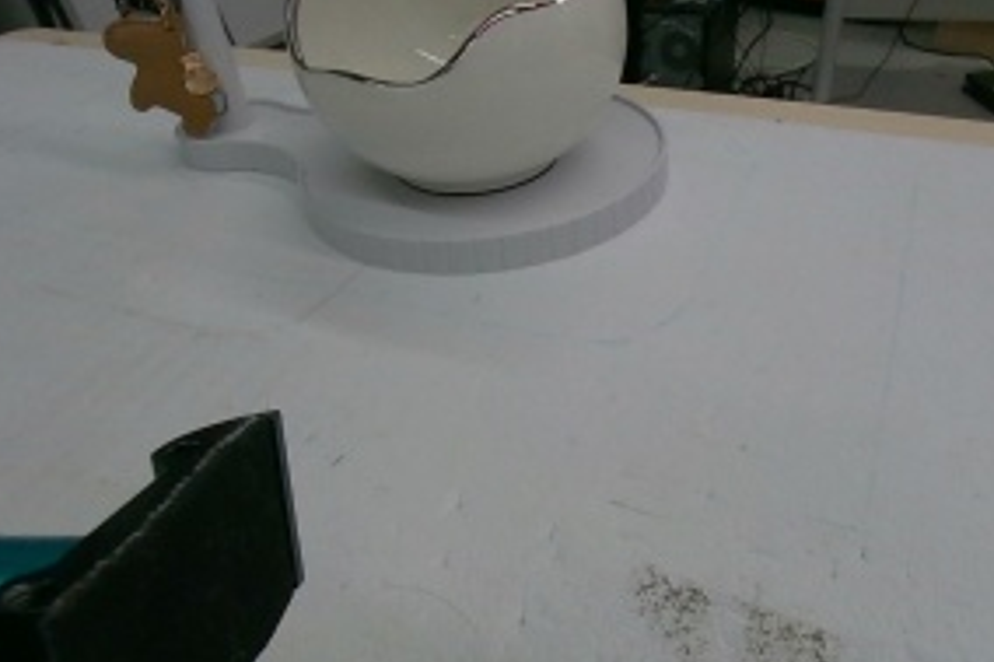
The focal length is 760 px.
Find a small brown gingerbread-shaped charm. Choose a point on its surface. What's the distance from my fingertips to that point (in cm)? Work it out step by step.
Where the fingertips would meet: at (634, 453), depth ≈ 11.2 cm
Small brown gingerbread-shaped charm: at (173, 85), depth ≈ 35.7 cm
Ahead = object depth - fingertip depth = 35.7 - 11.2 = 24.5 cm
Right of the fingertips ≈ -19.8 cm
Down from the fingertips ≈ -15.9 cm
Total distance = √(ahead² + right² + down²) = √(24.5² + (-19.8)² + (-15.9)²) = 35.3 cm
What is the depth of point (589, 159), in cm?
33.5
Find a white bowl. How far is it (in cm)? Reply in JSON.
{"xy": [456, 78], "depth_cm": 25.8}
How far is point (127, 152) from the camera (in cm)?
40.6
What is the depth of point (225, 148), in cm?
37.6
